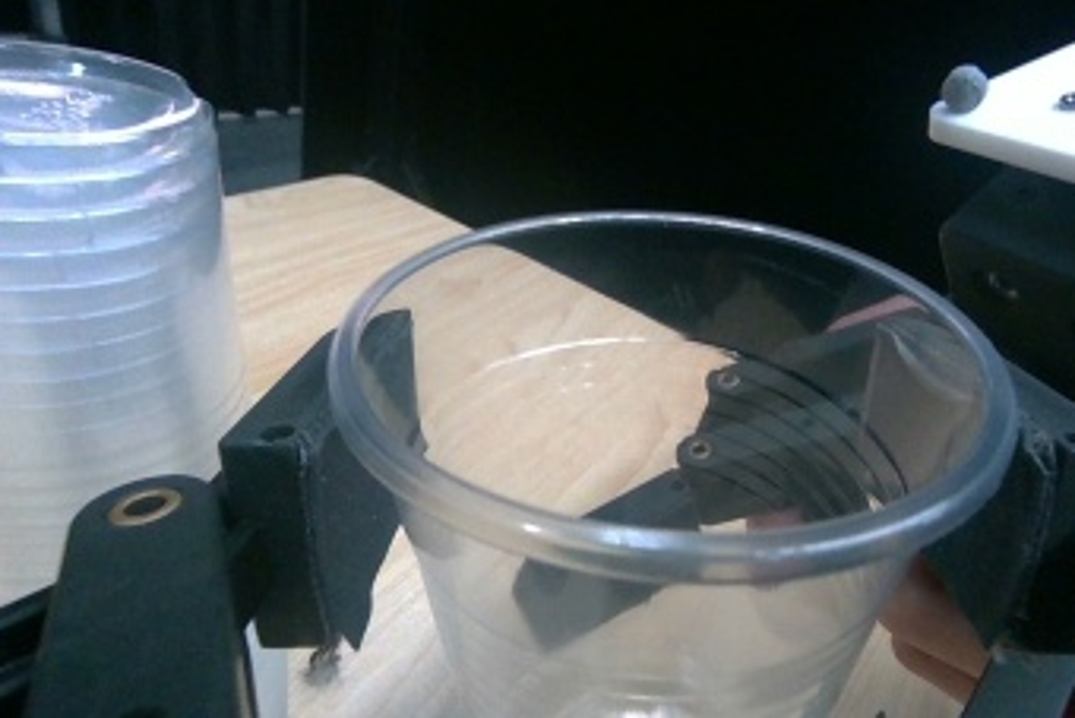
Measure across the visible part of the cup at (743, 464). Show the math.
Actual size ~ 6.2 cm
Edge pixels: (368, 464), (1003, 464)
Size in pixels = 1003 - 368 = 635 px
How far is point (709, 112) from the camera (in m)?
0.95
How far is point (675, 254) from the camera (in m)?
0.13
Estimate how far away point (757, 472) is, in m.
0.13
